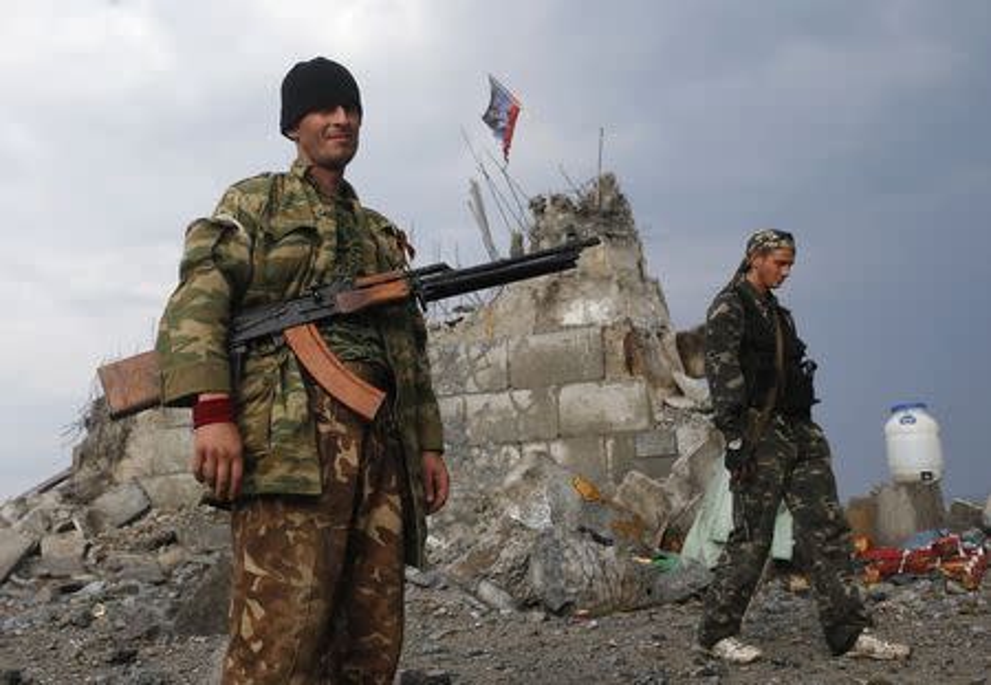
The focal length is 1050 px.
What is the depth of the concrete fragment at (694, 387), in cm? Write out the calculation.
Opposite edges: (675, 382), (708, 382)
Real size ~ 25.2 cm
Size in pixels = 708 - 675 = 33 px
Distance from the camera = focal length * real size / size in pixels = 1050 * 25.2 / 33 = 801.8 cm
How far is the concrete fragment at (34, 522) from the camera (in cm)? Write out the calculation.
Opposite edges: (45, 508), (28, 536)
Real size ~ 27.8 cm
Size in pixels = sqrt((45 - 28)**2 + (536 - 508)**2) = 33 px
Distance from the camera = focal length * real size / size in pixels = 1050 * 27.8 / 33 = 884.5 cm
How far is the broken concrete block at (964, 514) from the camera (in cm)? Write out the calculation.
Opposite edges: (946, 516), (982, 516)
Real size ~ 25.7 cm
Size in pixels = 982 - 946 = 36 px
Distance from the camera = focal length * real size / size in pixels = 1050 * 25.7 / 36 = 749.6 cm
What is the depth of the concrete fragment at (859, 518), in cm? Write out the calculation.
Opposite edges: (872, 493), (872, 542)
Real size ~ 33.9 cm
Size in pixels = 542 - 493 = 49 px
Distance from the camera = focal length * real size / size in pixels = 1050 * 33.9 / 49 = 726.4 cm
